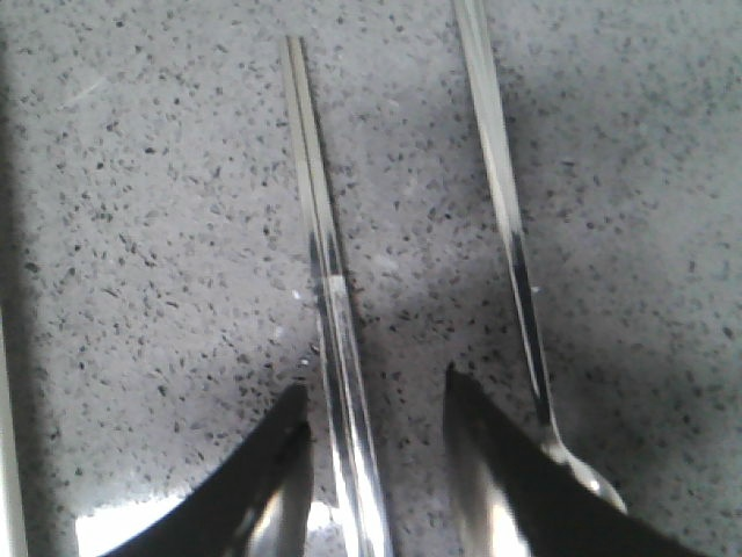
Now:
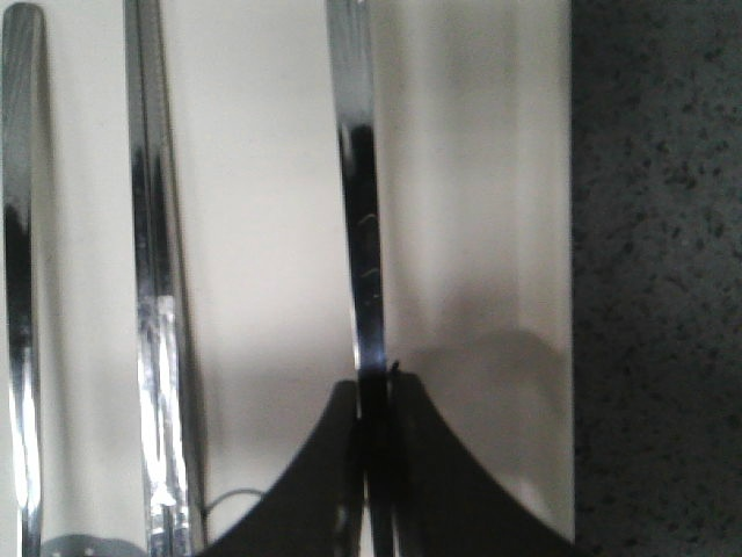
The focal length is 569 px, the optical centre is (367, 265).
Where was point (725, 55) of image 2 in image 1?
[115, 125]
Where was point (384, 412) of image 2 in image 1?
on the gripper
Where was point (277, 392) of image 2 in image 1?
out of view
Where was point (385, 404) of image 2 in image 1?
on the gripper
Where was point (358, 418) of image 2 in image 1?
on the gripper
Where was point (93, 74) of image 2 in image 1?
out of view
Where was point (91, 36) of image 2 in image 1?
out of view
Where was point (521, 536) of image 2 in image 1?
on the gripper
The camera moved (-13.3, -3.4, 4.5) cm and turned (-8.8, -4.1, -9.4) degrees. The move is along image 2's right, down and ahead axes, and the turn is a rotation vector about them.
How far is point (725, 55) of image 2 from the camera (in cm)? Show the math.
Match in image 1: (115, 125)
Lens distortion: small
Corrected for the turn = (115, 125) rotated by (8.8, 4.1, 9.4) degrees = (183, -4)
Shift in x = 183 - 725 = -542 px
Pixels from centre = 183 - 367 = -184 px
Depth = (focal length * move right - pixels from centre * move ahead) / shift = (569 * (-13.3) - (-184) * 4.5) / (-542) = (-7567.7 - (-828)) / (-542) = -6739.7 / (-542) = 12.4 cm
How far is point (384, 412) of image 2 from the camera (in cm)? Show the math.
Match in image 1: it moves with the camera, so can't triangulate
Depth: about 10.9 cm
